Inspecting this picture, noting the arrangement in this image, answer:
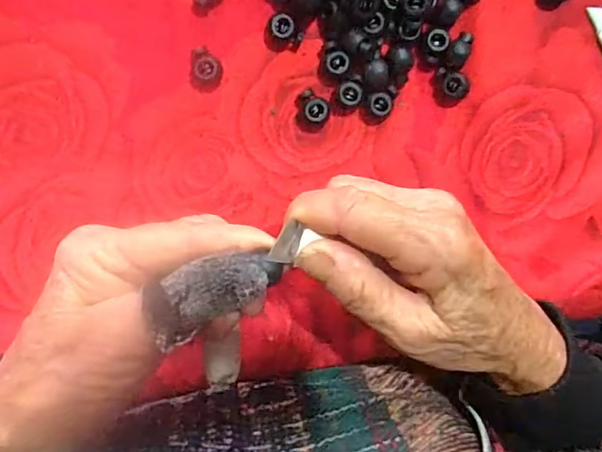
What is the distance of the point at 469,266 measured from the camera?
196mm

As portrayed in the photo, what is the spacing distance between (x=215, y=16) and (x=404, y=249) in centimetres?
16.0

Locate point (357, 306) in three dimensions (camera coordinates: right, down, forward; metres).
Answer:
(0.023, 0.032, 0.205)

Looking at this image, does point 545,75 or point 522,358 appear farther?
point 545,75

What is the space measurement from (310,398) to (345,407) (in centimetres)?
2.0

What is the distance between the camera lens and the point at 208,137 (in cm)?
27.2

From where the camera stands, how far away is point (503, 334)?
0.684 feet

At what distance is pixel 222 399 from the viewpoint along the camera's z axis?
0.270 m

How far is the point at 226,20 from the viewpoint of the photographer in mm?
263

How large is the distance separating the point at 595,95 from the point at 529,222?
3.05 inches

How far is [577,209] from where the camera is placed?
272mm

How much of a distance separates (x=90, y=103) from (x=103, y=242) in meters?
0.100

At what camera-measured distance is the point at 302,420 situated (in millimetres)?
255

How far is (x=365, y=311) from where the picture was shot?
0.670 ft

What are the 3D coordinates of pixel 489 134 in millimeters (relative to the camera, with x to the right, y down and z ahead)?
(102, -50, 267)

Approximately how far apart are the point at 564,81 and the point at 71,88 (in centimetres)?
25.9

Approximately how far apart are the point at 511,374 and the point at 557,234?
0.094 metres

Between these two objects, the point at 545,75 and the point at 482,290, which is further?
the point at 545,75

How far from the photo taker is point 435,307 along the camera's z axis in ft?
0.668

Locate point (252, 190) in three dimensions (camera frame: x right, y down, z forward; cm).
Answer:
(-2.6, -2.0, 27.6)

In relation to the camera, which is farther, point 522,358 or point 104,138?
point 104,138
